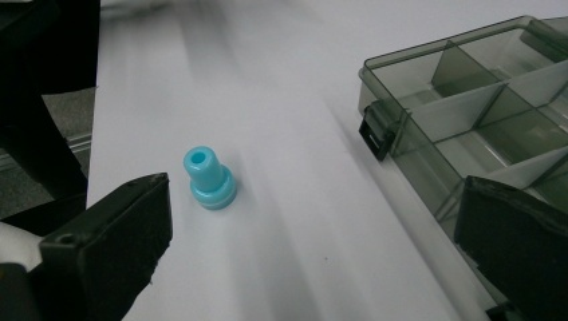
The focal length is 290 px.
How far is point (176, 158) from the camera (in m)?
0.207
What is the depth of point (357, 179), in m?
0.184
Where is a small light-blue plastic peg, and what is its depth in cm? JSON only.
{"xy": [208, 177], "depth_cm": 15.8}
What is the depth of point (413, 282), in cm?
14.6
